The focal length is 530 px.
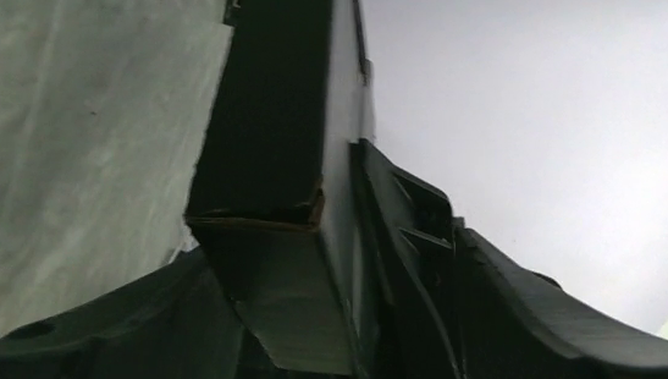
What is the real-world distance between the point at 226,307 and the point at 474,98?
65.0 cm

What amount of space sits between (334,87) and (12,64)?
0.141 m

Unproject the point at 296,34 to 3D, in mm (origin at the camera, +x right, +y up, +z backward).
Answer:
(-9, 37, -125)

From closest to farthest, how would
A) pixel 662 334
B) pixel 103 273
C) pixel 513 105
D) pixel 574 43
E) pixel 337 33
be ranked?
1. pixel 337 33
2. pixel 103 273
3. pixel 574 43
4. pixel 513 105
5. pixel 662 334

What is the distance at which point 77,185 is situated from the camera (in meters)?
0.283

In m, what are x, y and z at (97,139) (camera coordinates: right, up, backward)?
(-0.127, 0.027, -0.293)

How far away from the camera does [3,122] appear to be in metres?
0.201

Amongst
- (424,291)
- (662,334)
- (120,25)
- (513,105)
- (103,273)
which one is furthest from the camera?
(662,334)

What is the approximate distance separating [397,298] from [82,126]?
0.178m

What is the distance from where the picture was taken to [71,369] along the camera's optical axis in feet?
0.211

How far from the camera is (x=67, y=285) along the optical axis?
0.309 metres

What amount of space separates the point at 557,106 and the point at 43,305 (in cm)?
66.6

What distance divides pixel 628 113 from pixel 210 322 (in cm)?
77.4

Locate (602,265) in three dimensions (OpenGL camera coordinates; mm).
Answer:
(466, -132, -881)

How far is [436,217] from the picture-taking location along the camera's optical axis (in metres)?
0.242

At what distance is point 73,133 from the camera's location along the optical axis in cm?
26.2

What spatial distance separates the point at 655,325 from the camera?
96.9cm

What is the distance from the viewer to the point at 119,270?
0.400 metres

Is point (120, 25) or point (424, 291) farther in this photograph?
point (120, 25)

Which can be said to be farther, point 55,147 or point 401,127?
point 401,127

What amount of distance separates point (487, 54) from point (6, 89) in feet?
1.989

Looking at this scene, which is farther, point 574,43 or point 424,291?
point 574,43

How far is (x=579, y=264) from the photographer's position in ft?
2.880
